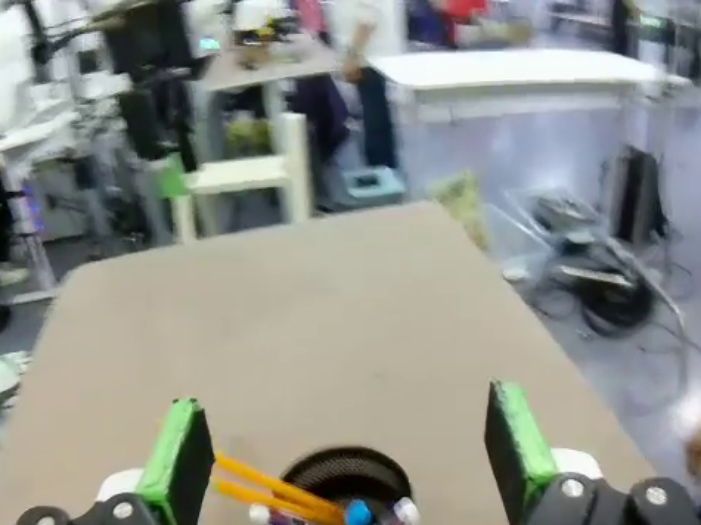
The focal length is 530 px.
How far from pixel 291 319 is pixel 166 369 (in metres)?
0.151

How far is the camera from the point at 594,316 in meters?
1.825

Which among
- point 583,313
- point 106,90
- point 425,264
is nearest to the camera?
point 425,264

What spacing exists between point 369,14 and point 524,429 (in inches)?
80.05

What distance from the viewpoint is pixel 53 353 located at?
1.911 feet

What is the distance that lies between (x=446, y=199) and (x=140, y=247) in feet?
4.588

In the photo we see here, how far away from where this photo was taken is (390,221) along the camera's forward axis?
31.09 inches

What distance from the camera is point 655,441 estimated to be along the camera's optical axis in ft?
4.395

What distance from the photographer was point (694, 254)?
7.098ft

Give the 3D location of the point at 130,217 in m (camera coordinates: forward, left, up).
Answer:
(2.444, 1.059, 0.224)

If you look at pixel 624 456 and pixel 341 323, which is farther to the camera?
pixel 341 323

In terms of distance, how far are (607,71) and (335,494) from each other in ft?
6.386

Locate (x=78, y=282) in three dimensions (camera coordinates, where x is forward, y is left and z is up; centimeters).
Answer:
(72.6, 40.1, -2.7)

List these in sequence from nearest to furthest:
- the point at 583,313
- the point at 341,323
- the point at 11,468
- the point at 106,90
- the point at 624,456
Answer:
the point at 624,456, the point at 11,468, the point at 341,323, the point at 583,313, the point at 106,90

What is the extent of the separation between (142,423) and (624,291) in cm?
181.8

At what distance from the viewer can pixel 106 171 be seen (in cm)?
238.9

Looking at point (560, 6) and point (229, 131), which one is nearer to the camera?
point (229, 131)

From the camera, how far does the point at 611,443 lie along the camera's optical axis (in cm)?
40.2

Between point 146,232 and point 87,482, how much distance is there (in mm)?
2174

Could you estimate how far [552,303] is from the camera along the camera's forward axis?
6.445 ft

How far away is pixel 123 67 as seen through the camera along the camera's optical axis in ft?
1.330

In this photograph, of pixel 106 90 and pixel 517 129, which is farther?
pixel 517 129

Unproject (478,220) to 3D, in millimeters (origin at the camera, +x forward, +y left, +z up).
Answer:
(2251, -548, 181)
